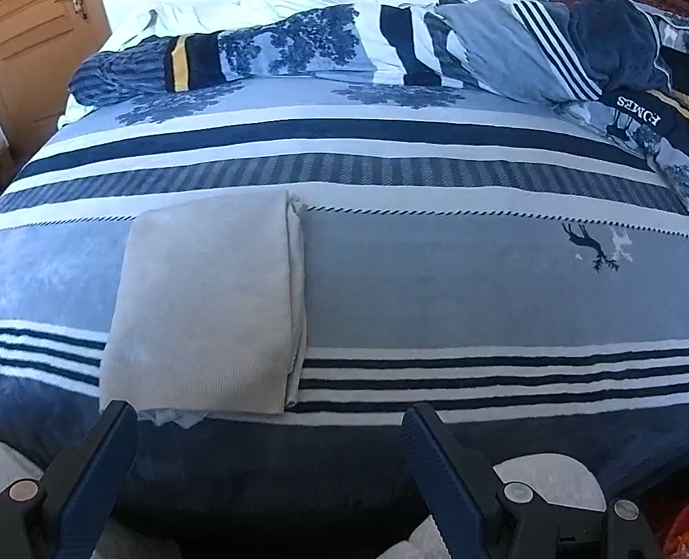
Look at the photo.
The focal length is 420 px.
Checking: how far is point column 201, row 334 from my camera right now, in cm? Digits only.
41
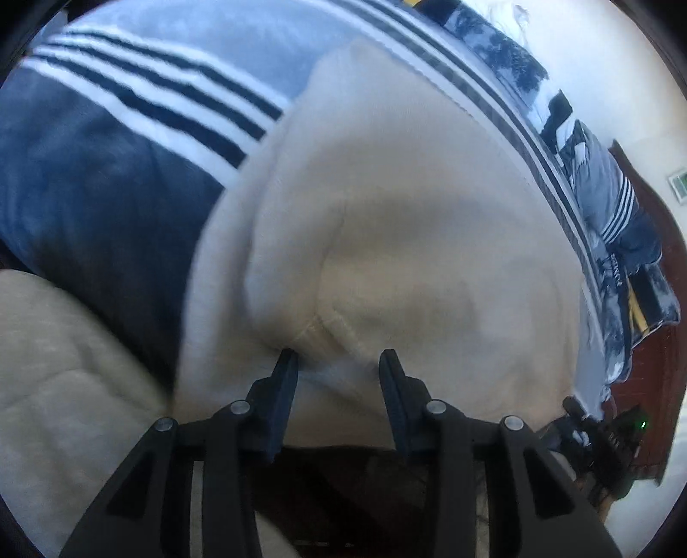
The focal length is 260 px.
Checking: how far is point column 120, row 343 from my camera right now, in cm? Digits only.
10
